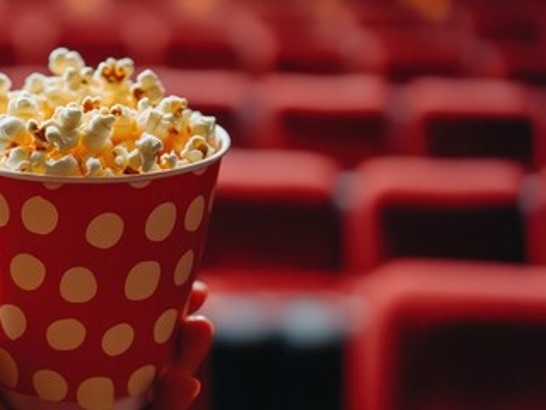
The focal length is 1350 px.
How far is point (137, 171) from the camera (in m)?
2.29
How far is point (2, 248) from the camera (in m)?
2.40
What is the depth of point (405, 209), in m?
4.03
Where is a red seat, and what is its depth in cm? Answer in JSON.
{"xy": [434, 210], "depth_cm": 401.9}
